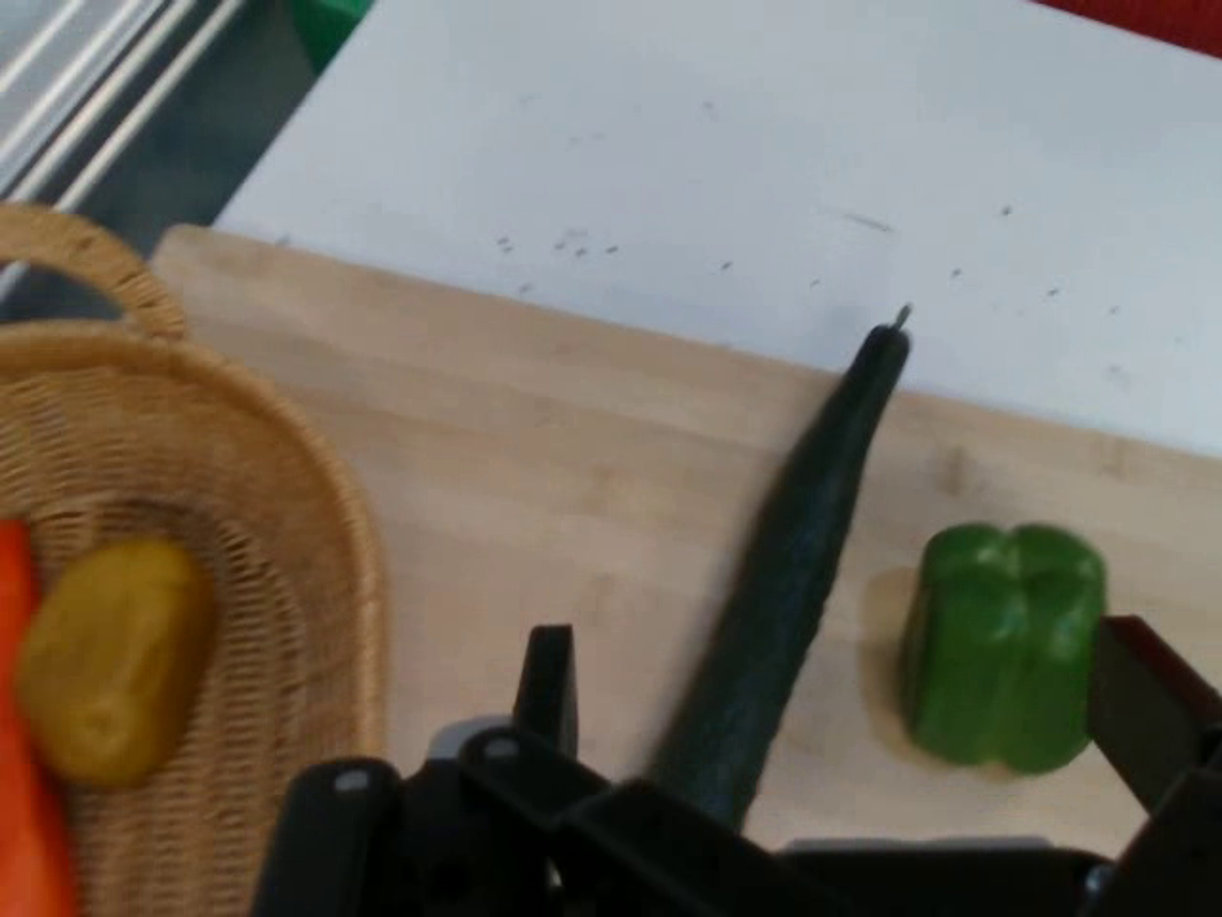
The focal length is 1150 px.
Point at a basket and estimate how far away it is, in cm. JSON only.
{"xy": [251, 497], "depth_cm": 47.8}
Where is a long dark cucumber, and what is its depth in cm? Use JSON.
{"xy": [795, 554], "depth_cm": 44.3}
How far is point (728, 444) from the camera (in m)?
0.501
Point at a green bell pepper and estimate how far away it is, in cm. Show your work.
Pixel: (1001, 646)
Edge pixels: (986, 762), (1016, 527)
Apparent size = √((1016 - 986)² + (762 - 527)²) = 237 px
Actual size ≈ 8.5 cm
Distance = focal length · actual size / apparent size = 1150 · 8.5 / 237 = 41.2 cm
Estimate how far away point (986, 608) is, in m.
0.386
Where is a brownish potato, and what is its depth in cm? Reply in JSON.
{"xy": [117, 661], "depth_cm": 41.1}
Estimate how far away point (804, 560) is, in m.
0.442
